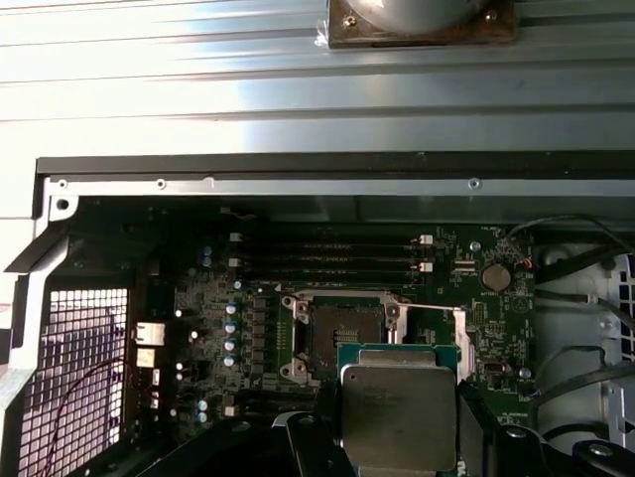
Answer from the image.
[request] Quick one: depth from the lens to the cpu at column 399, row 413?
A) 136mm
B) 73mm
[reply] A)
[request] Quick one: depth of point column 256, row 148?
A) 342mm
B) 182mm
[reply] A)
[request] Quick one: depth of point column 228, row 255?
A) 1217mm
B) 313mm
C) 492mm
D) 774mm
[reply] B)
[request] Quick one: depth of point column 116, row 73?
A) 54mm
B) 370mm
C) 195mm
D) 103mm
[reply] B)
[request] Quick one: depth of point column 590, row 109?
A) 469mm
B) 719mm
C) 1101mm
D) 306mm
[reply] D)
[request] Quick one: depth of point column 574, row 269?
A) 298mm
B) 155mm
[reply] A)
